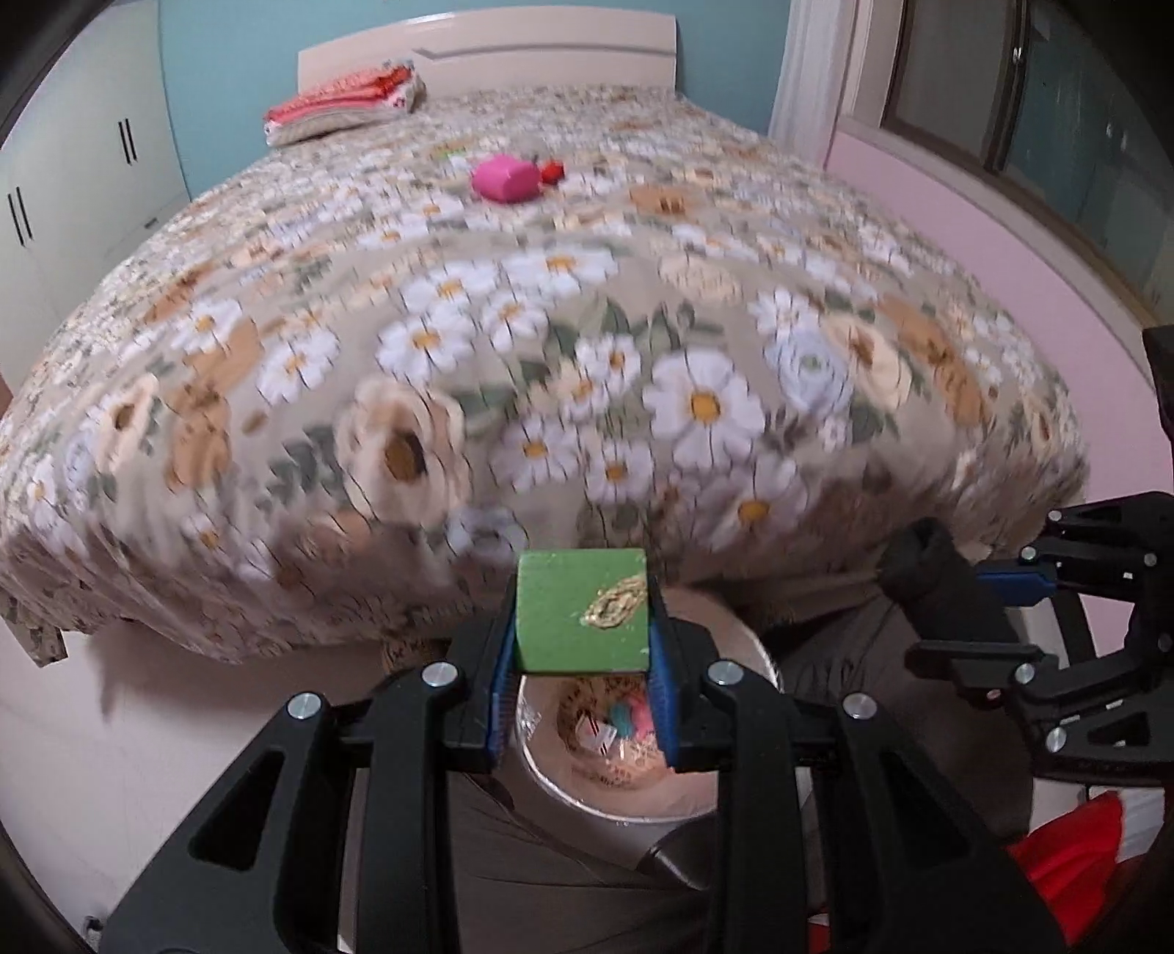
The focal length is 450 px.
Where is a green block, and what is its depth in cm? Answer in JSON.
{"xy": [560, 584], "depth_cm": 10.0}
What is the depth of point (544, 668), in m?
0.091
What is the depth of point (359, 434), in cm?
24.1
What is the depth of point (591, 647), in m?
0.094
